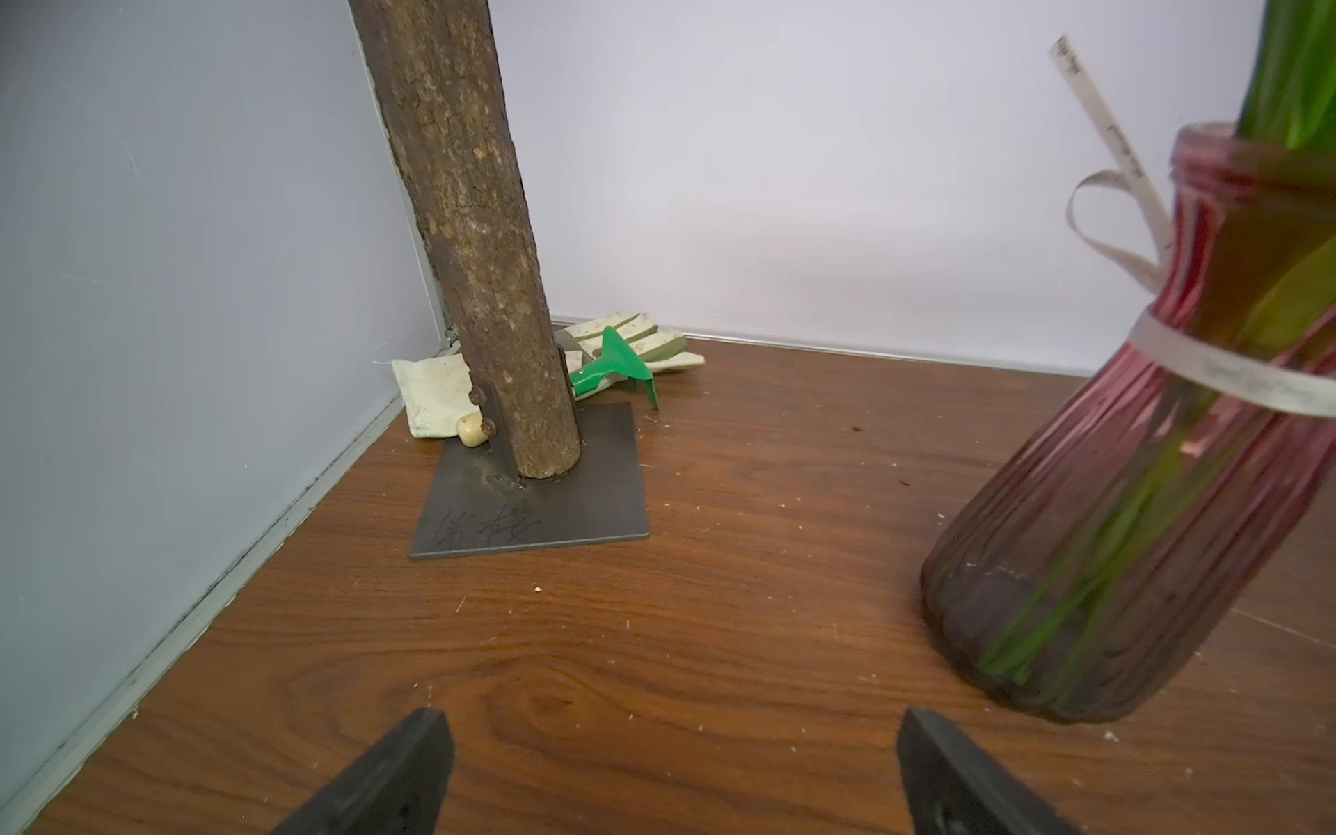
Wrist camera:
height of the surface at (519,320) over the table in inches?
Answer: About 4.5 in.
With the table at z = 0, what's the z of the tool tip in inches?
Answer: About 5.1 in.
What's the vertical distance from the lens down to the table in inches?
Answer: About 9.0 in.
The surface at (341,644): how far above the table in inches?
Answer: About 0.0 in.
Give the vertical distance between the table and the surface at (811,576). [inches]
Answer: About 0.0 in.
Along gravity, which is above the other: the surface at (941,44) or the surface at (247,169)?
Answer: The surface at (941,44).
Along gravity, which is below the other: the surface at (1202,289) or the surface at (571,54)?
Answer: The surface at (1202,289).
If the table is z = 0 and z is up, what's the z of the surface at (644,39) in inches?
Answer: About 9.2 in.
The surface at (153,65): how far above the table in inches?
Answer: About 8.3 in.
